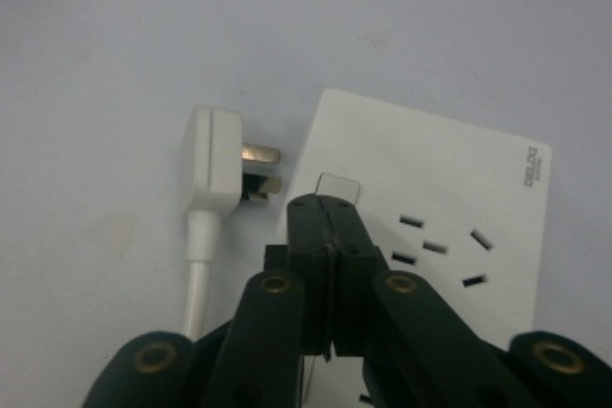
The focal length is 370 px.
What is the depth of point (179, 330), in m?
0.14
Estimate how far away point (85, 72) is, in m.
0.17
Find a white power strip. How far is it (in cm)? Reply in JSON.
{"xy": [442, 179], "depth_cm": 12.5}
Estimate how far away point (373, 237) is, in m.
0.12
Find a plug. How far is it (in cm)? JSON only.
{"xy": [216, 184], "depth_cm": 11.8}
